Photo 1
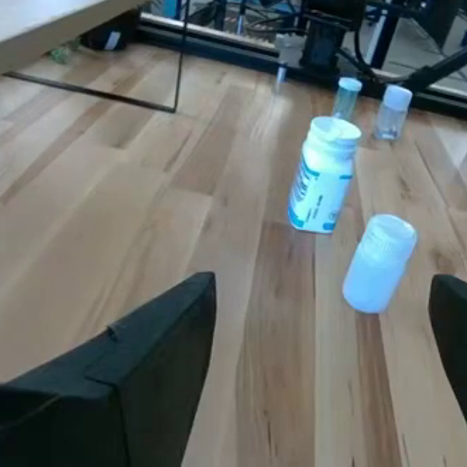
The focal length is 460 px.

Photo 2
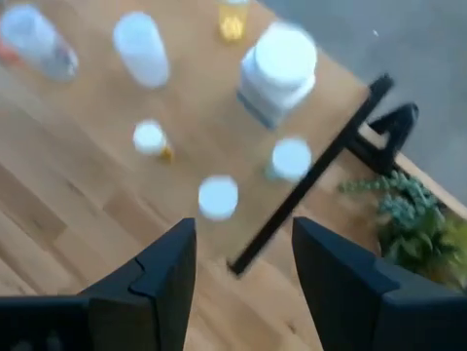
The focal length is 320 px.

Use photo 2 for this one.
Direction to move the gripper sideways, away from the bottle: right.
